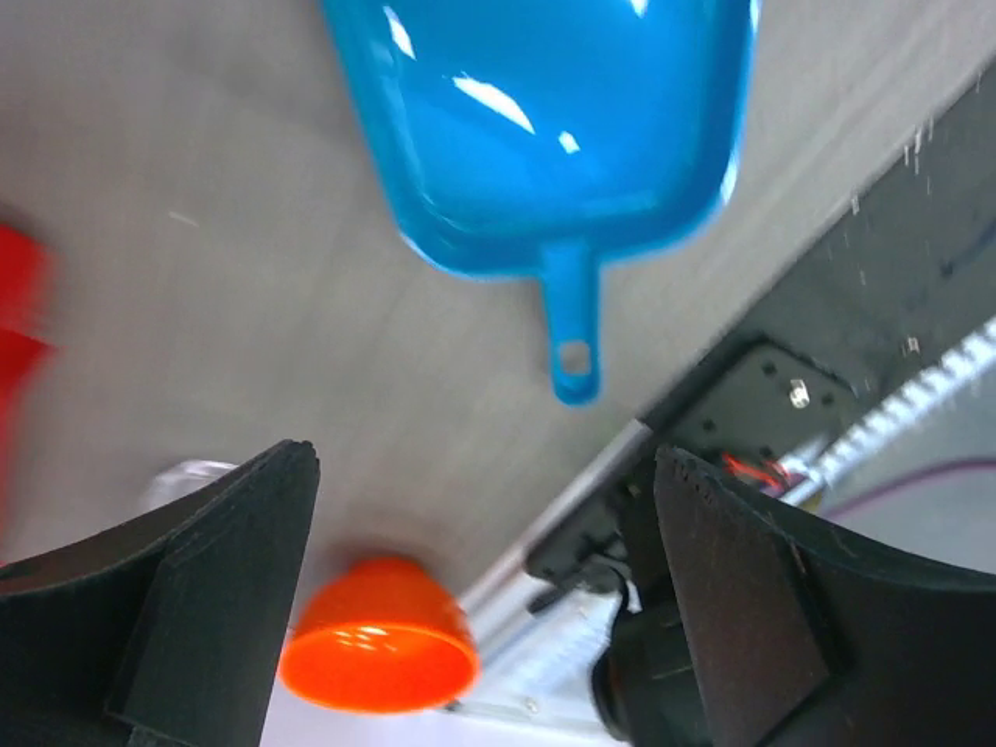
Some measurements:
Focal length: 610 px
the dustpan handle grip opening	20 mm
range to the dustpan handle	228 mm
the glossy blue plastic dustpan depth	211 mm
